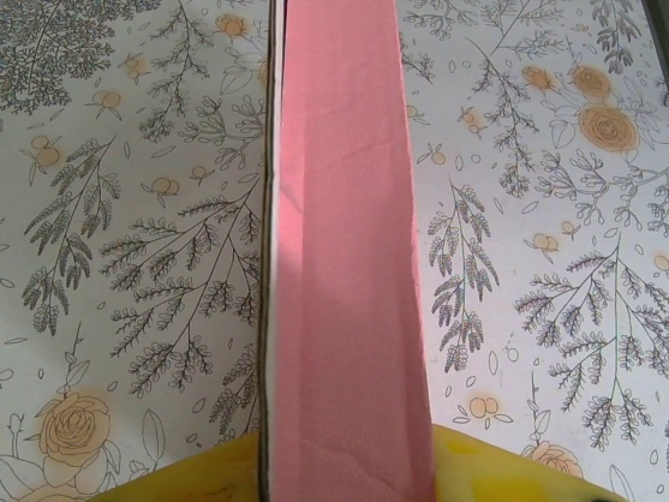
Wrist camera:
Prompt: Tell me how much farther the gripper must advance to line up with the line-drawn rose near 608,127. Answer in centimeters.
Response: 24.2

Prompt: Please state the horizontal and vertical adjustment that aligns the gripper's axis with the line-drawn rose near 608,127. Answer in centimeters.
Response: right 16.8 / up 3.1

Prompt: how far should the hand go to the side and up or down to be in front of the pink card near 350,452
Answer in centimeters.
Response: left 0.0 / up 1.9

